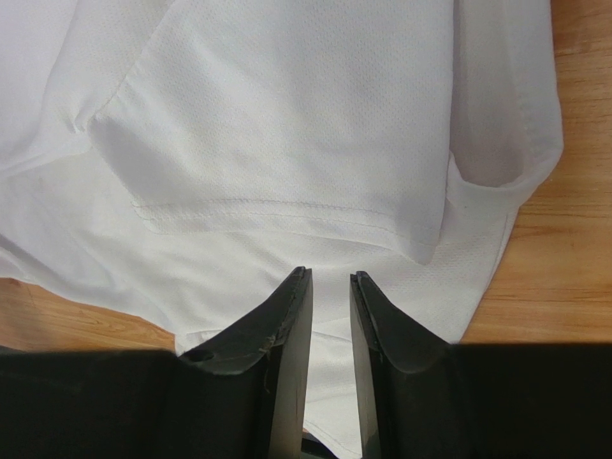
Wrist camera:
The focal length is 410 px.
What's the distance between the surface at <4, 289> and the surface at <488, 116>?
46.2 centimeters.

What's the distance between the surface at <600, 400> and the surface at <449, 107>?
12.6 centimeters.

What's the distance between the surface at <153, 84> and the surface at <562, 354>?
19.8 centimeters.

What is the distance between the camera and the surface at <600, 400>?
3.0 centimeters.

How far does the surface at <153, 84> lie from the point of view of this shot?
19.1 centimeters.

